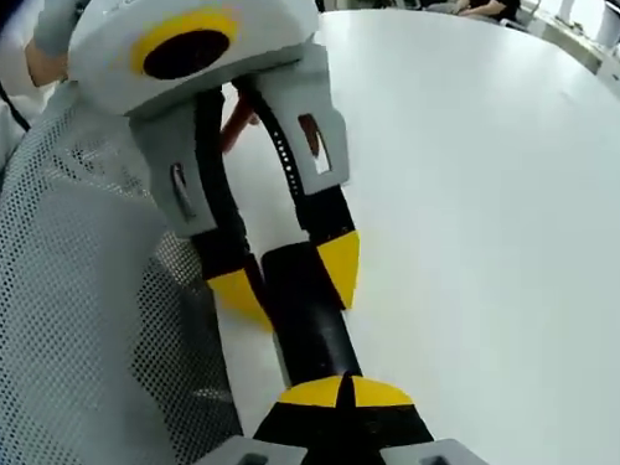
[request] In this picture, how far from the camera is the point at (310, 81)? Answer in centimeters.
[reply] 8.8 centimeters
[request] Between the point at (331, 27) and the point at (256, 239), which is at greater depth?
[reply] The point at (331, 27)
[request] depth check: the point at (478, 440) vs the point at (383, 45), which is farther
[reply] The point at (383, 45)
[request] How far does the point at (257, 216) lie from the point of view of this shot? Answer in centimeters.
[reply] 19.2 centimeters
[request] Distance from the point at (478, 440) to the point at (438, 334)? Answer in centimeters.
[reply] 7.8 centimeters
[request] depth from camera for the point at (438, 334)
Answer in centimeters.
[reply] 13.2 centimeters
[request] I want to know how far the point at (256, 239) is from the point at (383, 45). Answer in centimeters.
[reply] 37.3 centimeters
